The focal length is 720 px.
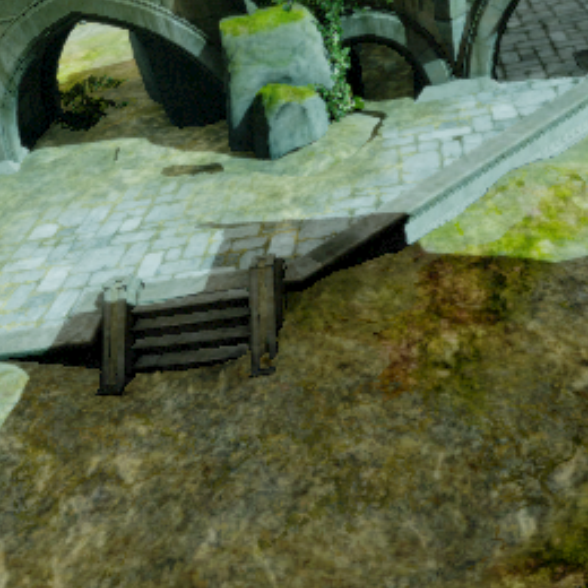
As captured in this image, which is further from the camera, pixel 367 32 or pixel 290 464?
pixel 367 32

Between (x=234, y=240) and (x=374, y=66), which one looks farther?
(x=374, y=66)

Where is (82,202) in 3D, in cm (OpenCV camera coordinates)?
(-543, -232, 1980)

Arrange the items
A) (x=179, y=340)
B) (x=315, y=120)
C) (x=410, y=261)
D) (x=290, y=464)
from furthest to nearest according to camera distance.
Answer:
1. (x=315, y=120)
2. (x=410, y=261)
3. (x=179, y=340)
4. (x=290, y=464)

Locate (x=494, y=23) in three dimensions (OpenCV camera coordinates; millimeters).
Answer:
(5317, -7026, 19100)

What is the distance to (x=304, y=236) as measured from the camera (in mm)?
15417

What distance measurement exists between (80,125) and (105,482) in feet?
50.8

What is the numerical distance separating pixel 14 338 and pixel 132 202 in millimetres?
5529

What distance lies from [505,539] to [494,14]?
1427 centimetres

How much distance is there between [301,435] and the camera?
11.8 meters

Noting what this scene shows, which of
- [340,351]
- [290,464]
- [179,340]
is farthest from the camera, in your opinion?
[179,340]

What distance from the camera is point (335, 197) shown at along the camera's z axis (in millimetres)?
16542

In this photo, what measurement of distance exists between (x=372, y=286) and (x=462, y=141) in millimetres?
5324

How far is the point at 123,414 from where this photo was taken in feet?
43.4

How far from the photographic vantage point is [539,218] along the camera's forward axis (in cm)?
1559

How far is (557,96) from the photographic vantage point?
60.3 feet

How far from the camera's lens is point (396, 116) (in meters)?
19.7

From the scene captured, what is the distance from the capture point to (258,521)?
34.9ft

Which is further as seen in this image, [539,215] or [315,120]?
[315,120]

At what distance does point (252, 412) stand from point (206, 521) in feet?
7.33

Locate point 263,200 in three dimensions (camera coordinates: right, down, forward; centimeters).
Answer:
(-64, -215, 1733)

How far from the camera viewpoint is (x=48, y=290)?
635 inches

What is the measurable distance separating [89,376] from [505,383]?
7870 mm
